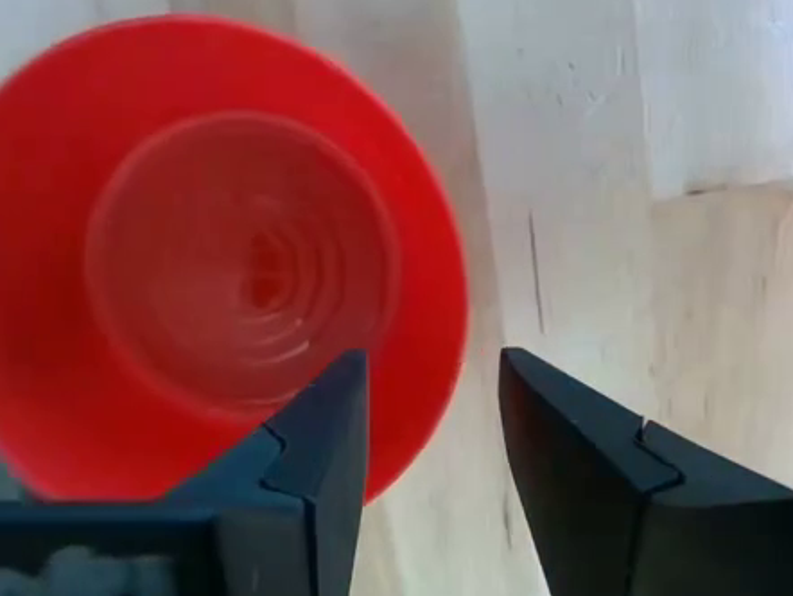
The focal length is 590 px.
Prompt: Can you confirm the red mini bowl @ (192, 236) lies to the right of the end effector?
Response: No

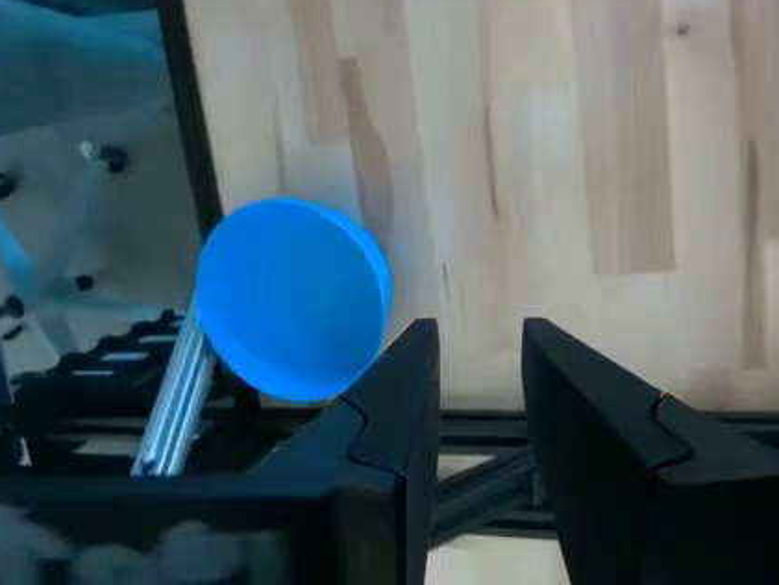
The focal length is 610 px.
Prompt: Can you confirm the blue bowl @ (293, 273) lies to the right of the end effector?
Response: No

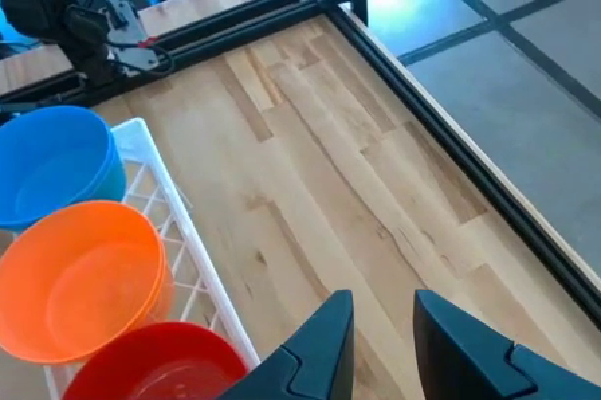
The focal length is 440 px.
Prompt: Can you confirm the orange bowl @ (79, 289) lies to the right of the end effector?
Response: No

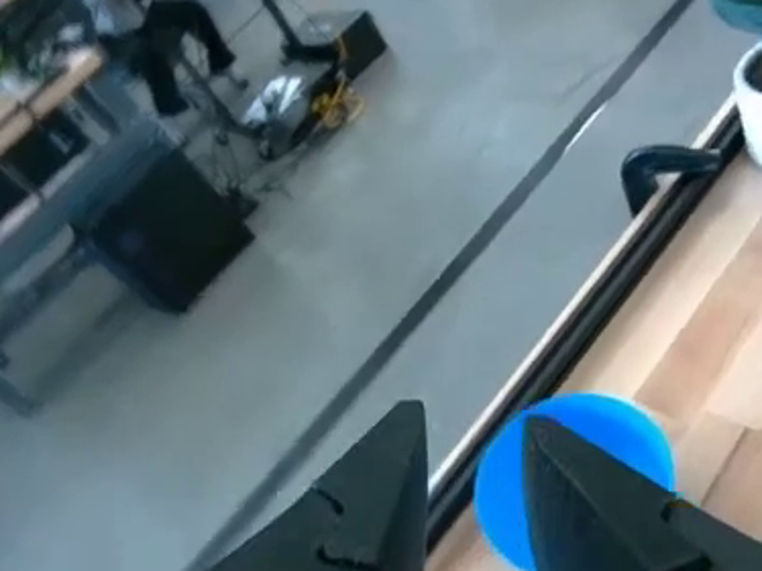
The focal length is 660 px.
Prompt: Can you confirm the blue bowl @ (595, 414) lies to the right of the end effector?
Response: Yes

